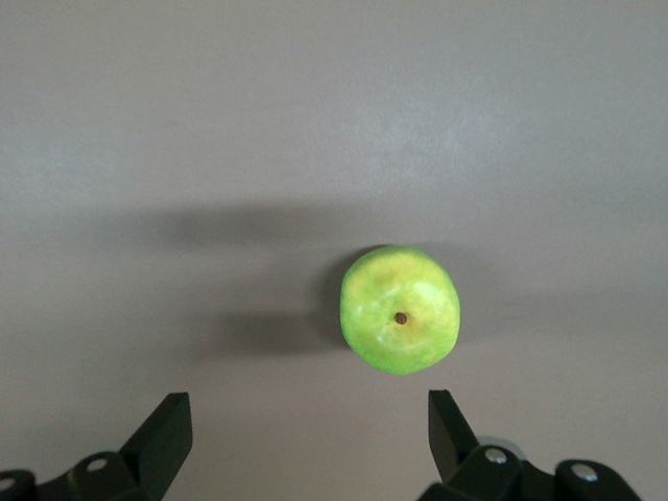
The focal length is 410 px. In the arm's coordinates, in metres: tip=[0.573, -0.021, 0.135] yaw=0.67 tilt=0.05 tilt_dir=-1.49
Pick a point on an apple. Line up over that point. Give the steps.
Apple: at (400, 308)
Spot straight below the gripper: (325, 302)
Offset right in the picture ≈ 0.047 m
Offset up in the picture ≈ 0.014 m
Picture right, in the arm's axes = (cos(yaw), sin(yaw)) = (cos(0.67), sin(0.67)) = (0.784, 0.621)
Picture up, in the arm's axes = (-sin(yaw), cos(yaw)) = (-0.621, 0.784)
Move = offset right * picture right + offset up * picture up = 0.047 * (0.784, 0.621) + 0.014 * (-0.621, 0.784) = (0.028, 0.040) m
Target = tip + move = (0.573, -0.021) + (0.028, 0.040) = (0.601, 0.019) m
Distance to move = sqrt(0.028^2 + 0.040^2) = 0.049 m
Already lined up (within 0.02 m)? 0.049 >= 0.02, so no
